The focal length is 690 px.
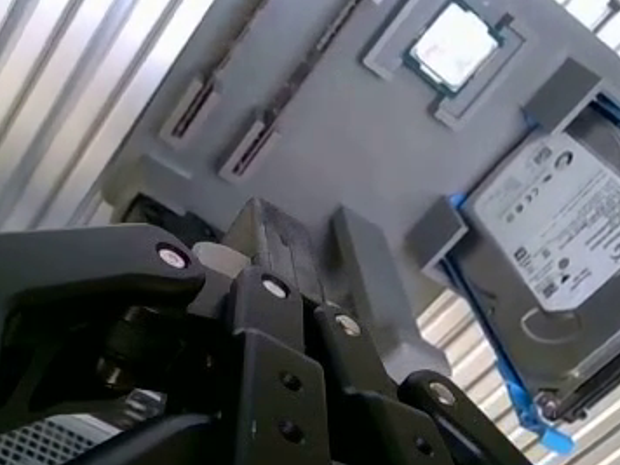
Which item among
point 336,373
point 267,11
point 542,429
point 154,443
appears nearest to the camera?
point 154,443

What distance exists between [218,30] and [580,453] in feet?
1.303

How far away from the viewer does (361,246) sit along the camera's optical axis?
0.358 metres

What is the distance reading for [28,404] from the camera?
97mm

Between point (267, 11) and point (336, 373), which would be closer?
point (336, 373)

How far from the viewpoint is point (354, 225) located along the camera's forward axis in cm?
37.4

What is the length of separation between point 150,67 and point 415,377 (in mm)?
271

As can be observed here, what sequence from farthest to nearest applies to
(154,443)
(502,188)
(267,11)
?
(502,188) → (267,11) → (154,443)

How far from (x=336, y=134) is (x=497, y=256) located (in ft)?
0.336

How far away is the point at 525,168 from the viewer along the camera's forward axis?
1.181 ft

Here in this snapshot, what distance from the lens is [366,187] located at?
386mm

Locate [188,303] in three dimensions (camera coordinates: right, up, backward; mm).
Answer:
(-20, -12, -110)

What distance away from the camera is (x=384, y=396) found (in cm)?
10.4

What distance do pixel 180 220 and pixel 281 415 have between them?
0.265 m

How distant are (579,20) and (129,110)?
0.229 metres

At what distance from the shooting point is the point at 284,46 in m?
0.343

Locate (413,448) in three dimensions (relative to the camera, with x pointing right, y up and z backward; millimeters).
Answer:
(14, -29, -92)

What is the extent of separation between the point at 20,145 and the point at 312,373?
0.312 m

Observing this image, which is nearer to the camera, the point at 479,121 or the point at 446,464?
the point at 446,464

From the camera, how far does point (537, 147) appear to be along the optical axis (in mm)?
359

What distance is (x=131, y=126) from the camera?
36.2 cm

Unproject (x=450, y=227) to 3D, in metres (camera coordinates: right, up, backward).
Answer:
(0.072, 0.002, -0.369)

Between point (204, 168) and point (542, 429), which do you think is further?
point (204, 168)
